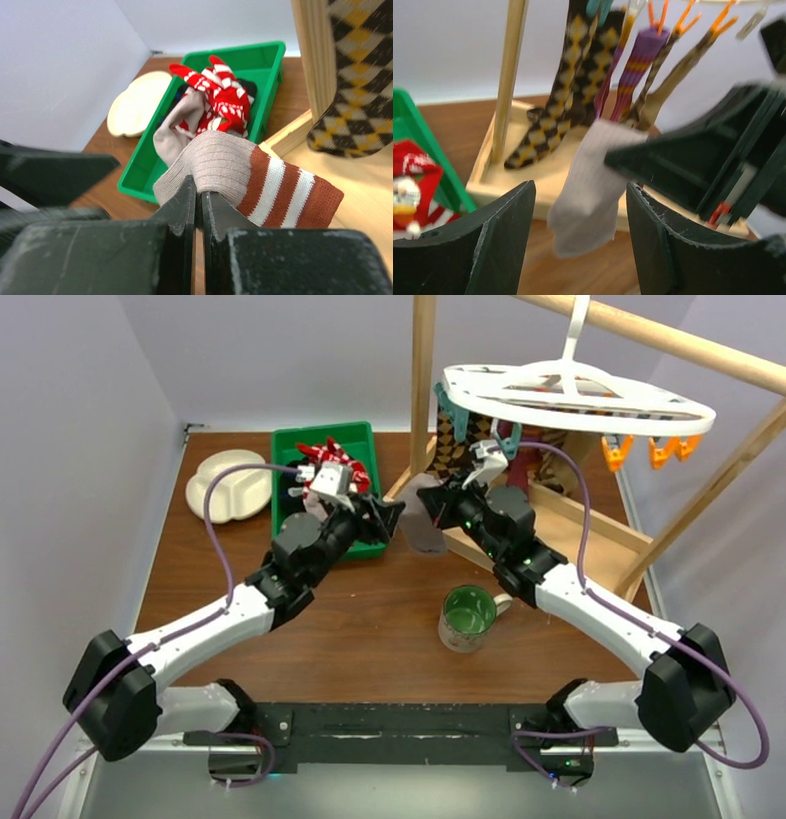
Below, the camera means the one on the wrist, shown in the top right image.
(1) Does the purple striped sock at pixel (635, 68) appear on the left or right relative to the tool tip?
Solution: Right.
(2) Is the checkered socks at pixel (562, 86) on the left or right of the gripper as seen in the photo?
Solution: Left.
